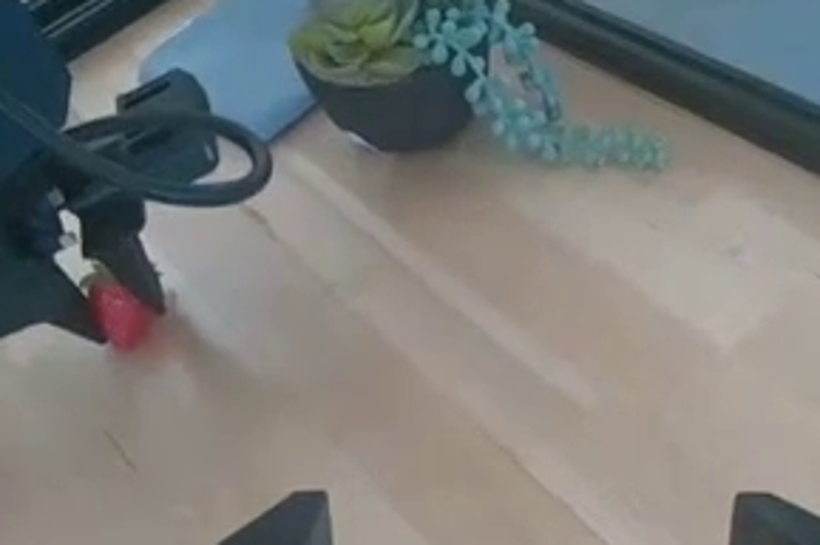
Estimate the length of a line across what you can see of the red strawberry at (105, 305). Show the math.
Actual size ≈ 3.7 cm
Opposite edges: (84, 286), (143, 339)
Size in pixels = sqrt((143 - 84)^2 + (339 - 286)^2) = 79 px
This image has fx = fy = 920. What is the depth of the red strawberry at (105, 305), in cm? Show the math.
Depth = focal length * actual size / size in pixels = 920 * 3.7 / 79 = 43.1 cm
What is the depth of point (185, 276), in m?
0.482
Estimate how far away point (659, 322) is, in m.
0.395
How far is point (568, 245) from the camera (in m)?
0.433
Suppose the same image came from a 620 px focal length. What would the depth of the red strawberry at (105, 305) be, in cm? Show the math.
Depth = focal length * actual size / size in pixels = 620 * 3.7 / 79 = 29.0 cm
